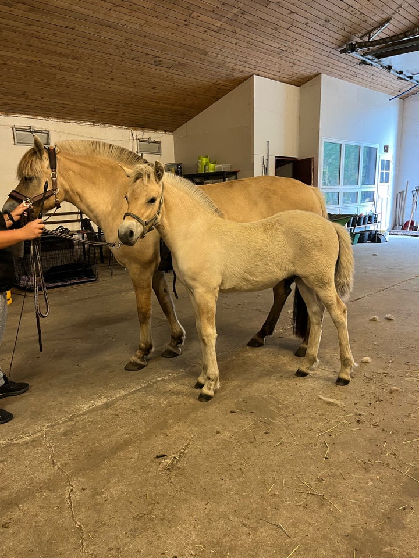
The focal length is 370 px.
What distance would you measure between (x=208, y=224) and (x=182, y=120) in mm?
7696

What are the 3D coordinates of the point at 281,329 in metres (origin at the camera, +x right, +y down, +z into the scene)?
(0.74, 0.52, 3.81)

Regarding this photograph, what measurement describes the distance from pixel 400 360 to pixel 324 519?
1838 mm

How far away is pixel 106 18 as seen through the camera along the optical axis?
5.35 meters

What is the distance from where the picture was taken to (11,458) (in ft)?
6.45

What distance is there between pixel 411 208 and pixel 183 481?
12.5 metres

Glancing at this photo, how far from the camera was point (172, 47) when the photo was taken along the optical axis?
6.44 metres

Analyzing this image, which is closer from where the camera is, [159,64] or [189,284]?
[189,284]

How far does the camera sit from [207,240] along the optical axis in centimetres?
237

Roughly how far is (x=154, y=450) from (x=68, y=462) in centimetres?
45

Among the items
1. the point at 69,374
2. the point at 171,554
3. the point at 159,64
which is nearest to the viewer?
the point at 171,554

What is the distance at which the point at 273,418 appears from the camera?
2.25 m

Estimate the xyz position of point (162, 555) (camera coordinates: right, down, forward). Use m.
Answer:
(-0.18, 1.04, 1.39)

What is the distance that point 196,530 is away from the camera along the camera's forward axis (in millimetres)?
1492

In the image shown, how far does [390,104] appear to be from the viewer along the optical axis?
435 inches

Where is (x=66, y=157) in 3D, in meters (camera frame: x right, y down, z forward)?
(-1.07, -0.91, 2.76)

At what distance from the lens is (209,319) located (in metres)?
2.40

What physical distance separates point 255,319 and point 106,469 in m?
2.52

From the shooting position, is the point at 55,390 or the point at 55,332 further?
the point at 55,332

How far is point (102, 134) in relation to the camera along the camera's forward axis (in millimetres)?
8273

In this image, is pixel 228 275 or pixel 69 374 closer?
pixel 228 275

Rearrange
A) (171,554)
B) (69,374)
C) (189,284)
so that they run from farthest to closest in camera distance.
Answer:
1. (69,374)
2. (189,284)
3. (171,554)

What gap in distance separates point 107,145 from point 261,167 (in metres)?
5.89
